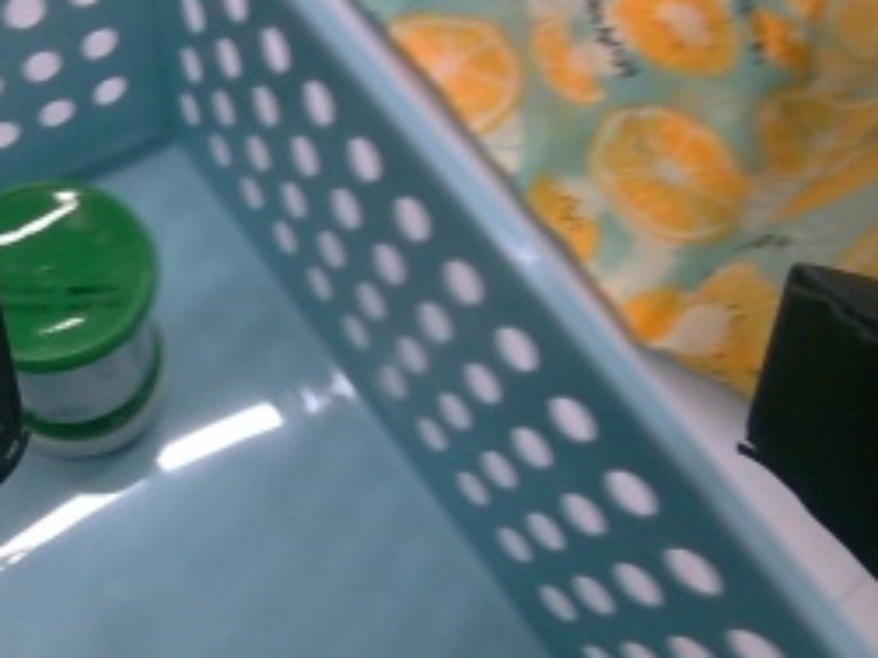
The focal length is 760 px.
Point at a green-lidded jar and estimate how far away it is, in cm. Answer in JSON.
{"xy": [68, 243], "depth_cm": 14.0}
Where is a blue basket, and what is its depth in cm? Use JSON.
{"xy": [407, 365], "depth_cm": 16.5}
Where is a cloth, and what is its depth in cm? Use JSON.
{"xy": [757, 103], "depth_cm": 25.3}
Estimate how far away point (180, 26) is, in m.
0.177
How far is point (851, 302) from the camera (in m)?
0.076
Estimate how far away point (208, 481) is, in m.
0.181
